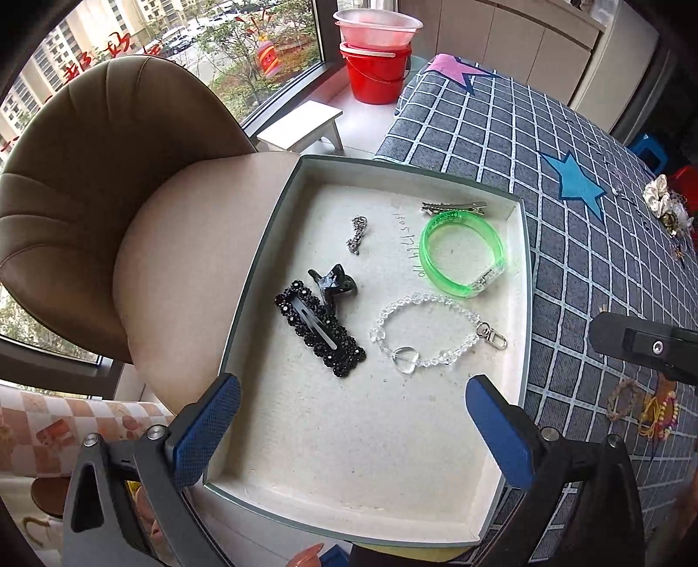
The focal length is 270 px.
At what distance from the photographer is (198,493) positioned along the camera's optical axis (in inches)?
25.22

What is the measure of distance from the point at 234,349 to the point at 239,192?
340 millimetres

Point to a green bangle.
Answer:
[462, 257]

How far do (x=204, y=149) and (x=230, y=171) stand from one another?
96mm

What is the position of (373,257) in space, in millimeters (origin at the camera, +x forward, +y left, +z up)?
(221, -17, 34)

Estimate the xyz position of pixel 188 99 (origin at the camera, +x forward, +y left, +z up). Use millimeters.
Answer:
(319, 298, 363)

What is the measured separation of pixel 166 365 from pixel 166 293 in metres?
0.116

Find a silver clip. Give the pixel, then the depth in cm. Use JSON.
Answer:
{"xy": [454, 205], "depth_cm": 22.6}

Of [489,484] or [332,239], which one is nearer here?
[489,484]

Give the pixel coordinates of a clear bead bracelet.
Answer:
(430,331)

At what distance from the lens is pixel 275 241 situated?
21.4 centimetres

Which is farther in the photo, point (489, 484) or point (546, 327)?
point (546, 327)

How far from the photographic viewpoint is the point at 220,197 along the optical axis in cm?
41.3

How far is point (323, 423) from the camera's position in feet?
0.603

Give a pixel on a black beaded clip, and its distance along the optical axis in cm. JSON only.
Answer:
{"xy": [320, 326], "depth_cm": 20.0}

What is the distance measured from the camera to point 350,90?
117.5 cm

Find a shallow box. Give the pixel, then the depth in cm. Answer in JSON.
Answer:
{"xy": [525, 278], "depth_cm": 18.2}

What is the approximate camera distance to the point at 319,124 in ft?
2.637

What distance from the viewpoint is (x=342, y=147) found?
100.5cm

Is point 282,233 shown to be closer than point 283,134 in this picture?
Yes

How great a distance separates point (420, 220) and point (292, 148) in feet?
2.517

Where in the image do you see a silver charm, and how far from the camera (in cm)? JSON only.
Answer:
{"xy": [357, 235], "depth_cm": 22.4}

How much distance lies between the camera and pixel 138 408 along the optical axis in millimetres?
515
